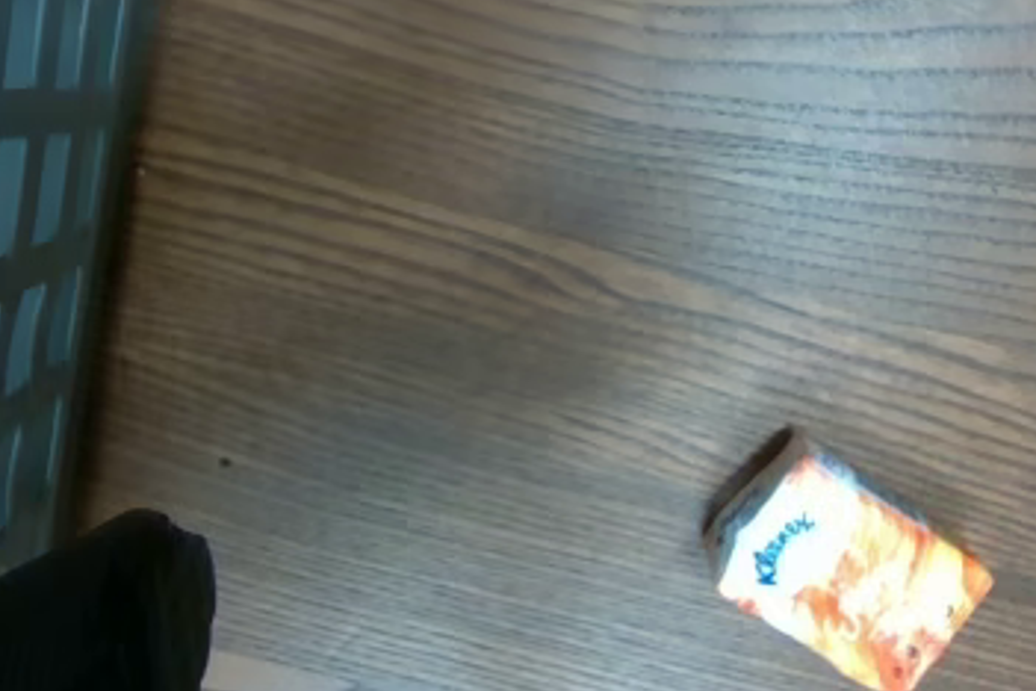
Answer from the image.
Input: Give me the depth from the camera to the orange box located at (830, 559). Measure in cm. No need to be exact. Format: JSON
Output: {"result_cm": 29}
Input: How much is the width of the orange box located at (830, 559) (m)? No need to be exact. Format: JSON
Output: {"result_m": 0.05}
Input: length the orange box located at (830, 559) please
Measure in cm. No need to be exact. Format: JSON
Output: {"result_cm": 8}
